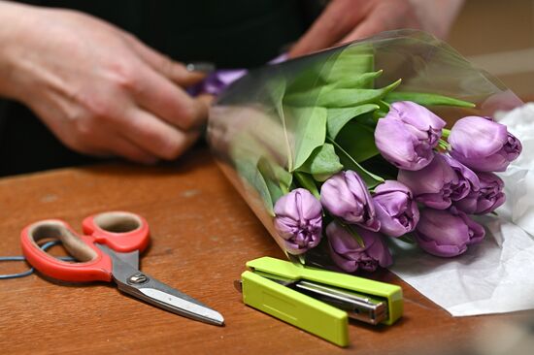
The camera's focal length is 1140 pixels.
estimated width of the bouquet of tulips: 24.8 centimeters
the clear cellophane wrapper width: 23.2 centimeters
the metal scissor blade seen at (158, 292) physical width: 1.8 centimeters
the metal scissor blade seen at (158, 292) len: 11.8 centimeters
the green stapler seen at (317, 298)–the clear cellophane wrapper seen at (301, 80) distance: 23.9 centimeters
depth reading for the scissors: 96.2 centimeters
